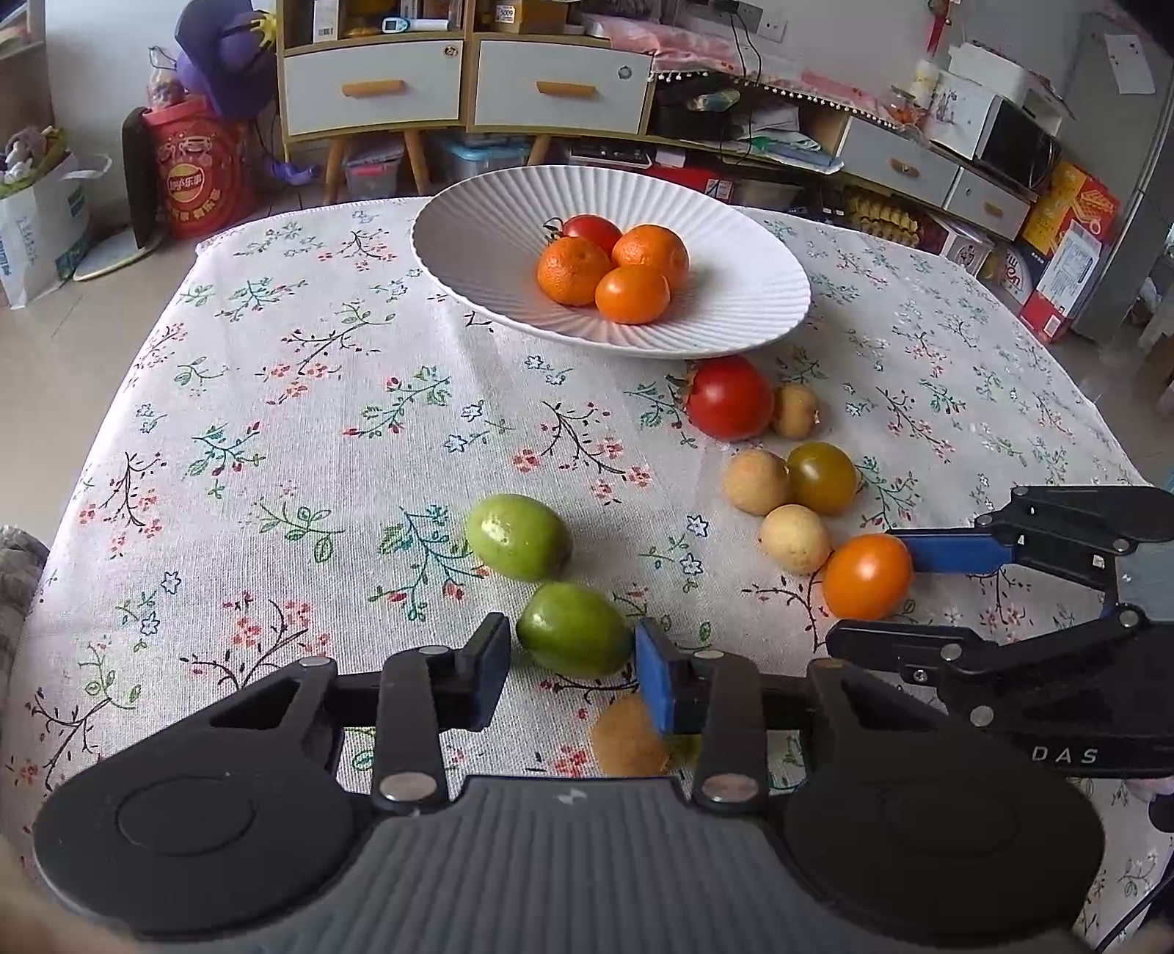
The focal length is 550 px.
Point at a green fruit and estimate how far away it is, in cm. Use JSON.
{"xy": [574, 629], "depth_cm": 15.0}
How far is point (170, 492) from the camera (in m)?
0.184
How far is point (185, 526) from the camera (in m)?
0.175
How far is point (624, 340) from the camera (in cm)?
22.6
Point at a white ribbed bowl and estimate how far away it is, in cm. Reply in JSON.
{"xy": [469, 243], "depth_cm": 26.6}
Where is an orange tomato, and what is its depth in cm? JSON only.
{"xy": [866, 577], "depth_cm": 16.8}
